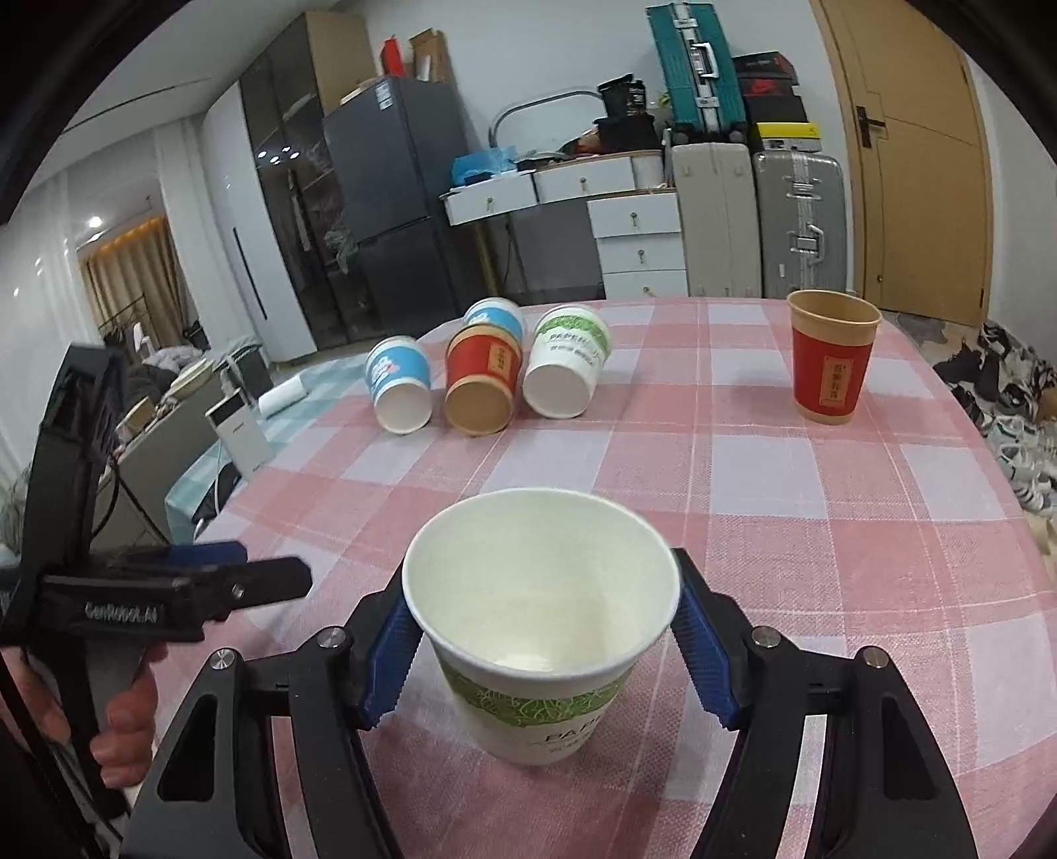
- If a tracker's offset is estimated x minus true x (rightward positive), and it put the estimate on the white green-print cup seen at (570, 353) when the truth was the red cup seen at (834, 326), is the offset negative or positive?
- negative
- If a card slides sideways across the lens and the red cup seen at (834, 326) is still visible after the white green-print cup seen at (570, 353) is hidden, which side did the card come from, right or left?
- left
